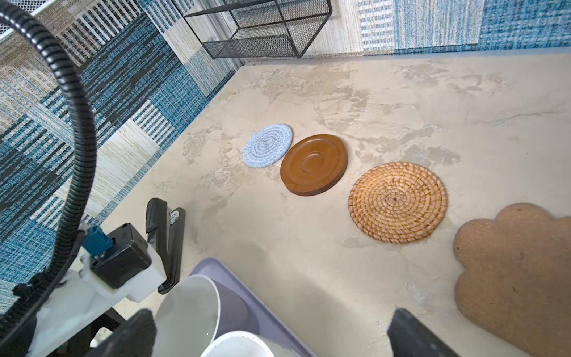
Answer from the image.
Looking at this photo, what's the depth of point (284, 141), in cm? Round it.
46cm.

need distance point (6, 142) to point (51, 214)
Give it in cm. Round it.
18cm.

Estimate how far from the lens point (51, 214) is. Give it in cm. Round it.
58cm.

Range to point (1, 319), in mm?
141mm.

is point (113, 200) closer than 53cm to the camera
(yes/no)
No.

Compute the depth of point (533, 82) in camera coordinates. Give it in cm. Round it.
33cm.

